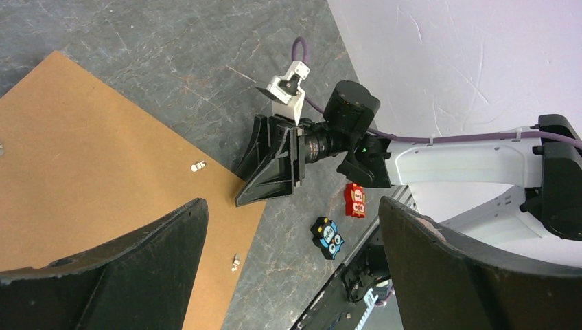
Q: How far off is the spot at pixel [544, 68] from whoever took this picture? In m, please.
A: 0.581
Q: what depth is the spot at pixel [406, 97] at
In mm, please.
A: 758
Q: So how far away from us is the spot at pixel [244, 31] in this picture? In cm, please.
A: 51.2
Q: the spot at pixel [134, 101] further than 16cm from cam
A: yes
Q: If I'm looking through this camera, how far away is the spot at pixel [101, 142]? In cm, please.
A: 31.7
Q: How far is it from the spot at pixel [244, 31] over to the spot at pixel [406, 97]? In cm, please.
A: 45.0
